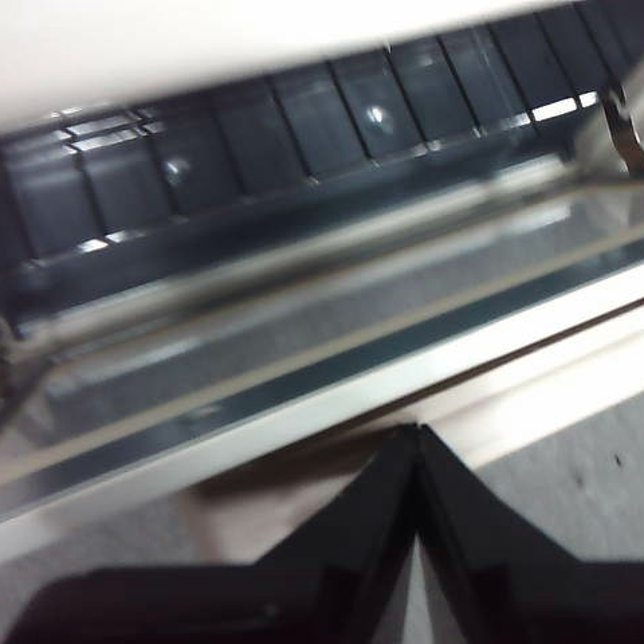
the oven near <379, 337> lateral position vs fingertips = 8 millimetres to the left
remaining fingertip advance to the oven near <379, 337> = 11 millimetres
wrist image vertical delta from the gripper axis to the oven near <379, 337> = 24 millimetres up
